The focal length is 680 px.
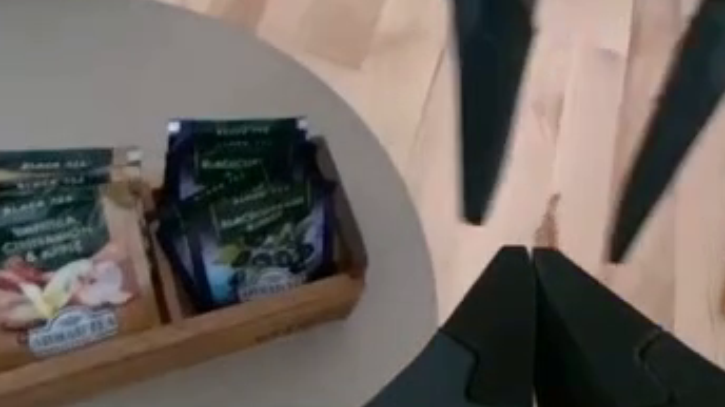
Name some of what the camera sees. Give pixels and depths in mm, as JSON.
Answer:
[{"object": "wooden tray", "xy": [87, 332], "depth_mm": 307}]

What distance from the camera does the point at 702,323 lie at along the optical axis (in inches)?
15.78

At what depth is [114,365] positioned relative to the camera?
29.9 cm

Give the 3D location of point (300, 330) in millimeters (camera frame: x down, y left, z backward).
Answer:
(63, 29, -353)

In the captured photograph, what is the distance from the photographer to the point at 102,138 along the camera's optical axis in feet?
1.263

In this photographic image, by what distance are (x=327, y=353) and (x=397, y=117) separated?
0.154 meters

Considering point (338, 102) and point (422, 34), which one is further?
point (422, 34)

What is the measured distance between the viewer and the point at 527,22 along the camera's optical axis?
0.146 m

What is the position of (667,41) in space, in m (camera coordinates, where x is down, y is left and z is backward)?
(-0.130, -0.243, -0.510)

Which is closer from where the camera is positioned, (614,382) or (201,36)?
(614,382)

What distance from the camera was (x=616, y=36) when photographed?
1.645 feet

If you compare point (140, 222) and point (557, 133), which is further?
point (557, 133)

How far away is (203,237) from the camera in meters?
0.301

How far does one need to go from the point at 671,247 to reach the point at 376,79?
221mm

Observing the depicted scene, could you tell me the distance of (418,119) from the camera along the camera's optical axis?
16.94 inches

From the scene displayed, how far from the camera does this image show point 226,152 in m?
0.315

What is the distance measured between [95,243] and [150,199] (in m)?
0.029

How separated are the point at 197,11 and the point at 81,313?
209 mm
